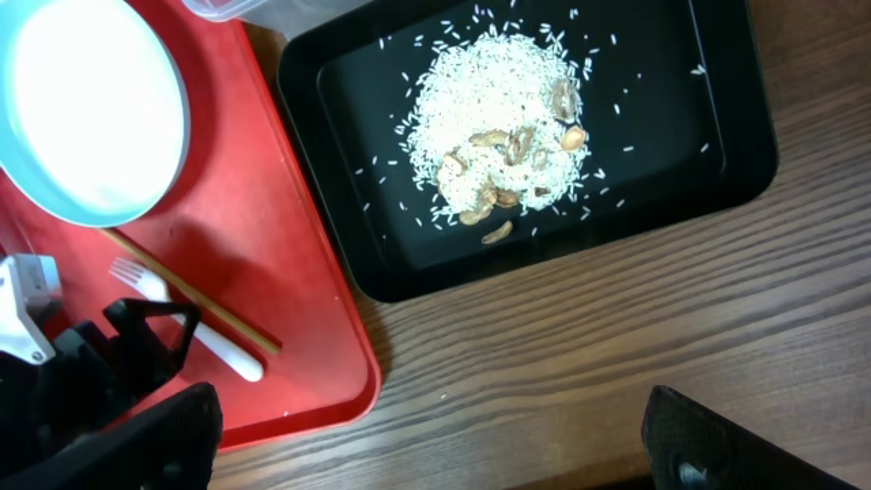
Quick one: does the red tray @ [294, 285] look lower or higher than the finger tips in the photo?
Higher
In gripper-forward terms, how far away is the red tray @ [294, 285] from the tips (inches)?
Around 9.5 in
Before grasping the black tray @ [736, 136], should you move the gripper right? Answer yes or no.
Yes
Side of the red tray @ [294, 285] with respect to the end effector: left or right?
Left
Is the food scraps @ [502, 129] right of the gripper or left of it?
Right
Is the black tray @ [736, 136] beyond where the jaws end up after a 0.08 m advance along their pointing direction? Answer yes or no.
Yes
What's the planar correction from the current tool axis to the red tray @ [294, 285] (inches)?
Left by 4.5 in; down by 4.3 in
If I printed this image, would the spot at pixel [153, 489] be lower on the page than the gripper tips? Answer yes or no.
Yes
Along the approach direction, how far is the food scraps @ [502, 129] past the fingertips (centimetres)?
Around 23.5 cm
